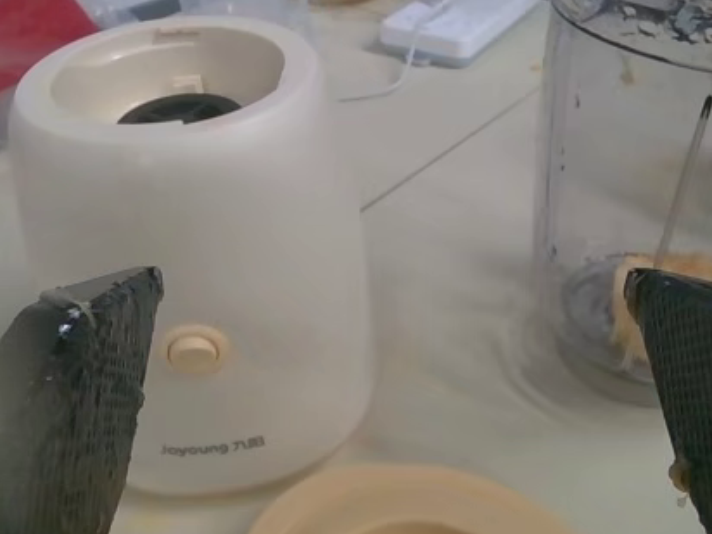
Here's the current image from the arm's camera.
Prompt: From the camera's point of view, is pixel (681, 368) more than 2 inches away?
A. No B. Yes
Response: B.

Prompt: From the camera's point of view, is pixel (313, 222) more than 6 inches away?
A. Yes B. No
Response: A.

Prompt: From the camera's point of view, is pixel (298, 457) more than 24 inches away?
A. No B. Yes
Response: A.

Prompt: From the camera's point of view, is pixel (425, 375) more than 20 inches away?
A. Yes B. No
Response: B.

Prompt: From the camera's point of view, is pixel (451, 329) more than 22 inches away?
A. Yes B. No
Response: B.

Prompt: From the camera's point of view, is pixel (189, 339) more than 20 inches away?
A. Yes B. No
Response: B.

